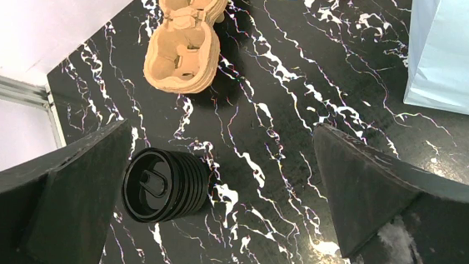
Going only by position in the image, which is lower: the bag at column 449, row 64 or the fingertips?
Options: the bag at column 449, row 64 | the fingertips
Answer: the fingertips
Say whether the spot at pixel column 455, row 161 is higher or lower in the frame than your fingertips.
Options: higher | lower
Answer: lower
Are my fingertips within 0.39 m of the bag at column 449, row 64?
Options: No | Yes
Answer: Yes
